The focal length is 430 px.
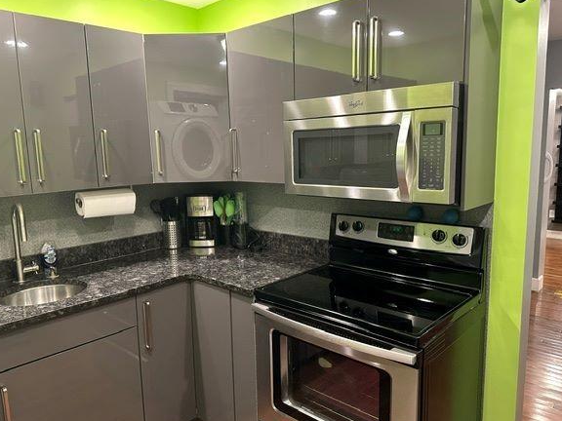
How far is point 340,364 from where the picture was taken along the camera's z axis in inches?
62.9

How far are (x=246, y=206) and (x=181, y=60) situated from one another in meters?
0.92

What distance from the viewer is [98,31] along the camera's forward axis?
2.02 metres

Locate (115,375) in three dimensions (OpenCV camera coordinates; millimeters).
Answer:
(-748, 747, 1938)

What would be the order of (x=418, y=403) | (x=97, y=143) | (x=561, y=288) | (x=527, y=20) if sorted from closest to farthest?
(x=418, y=403) → (x=527, y=20) → (x=97, y=143) → (x=561, y=288)

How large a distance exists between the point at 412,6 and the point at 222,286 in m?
1.39

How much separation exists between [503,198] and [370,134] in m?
0.62

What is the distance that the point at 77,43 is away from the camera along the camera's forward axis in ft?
6.40

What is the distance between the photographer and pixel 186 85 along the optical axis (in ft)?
7.40

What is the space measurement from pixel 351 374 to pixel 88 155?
1.52 m

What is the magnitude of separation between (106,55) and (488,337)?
7.05 ft

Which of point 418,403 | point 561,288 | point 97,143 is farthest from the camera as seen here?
point 561,288

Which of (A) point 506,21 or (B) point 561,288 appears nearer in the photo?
(A) point 506,21

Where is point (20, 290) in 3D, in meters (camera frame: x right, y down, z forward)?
(-1.22, 0.37, 1.99)

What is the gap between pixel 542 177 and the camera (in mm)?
4051

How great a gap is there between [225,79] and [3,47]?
100 cm

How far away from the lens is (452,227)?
5.90 ft

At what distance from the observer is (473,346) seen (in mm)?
1754

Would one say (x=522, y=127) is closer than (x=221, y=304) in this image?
Yes

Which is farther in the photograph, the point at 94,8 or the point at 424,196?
the point at 94,8

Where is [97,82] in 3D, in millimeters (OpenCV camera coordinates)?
(-866, -603, 2022)

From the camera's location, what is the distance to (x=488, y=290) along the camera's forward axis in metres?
1.83

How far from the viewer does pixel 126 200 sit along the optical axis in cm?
229
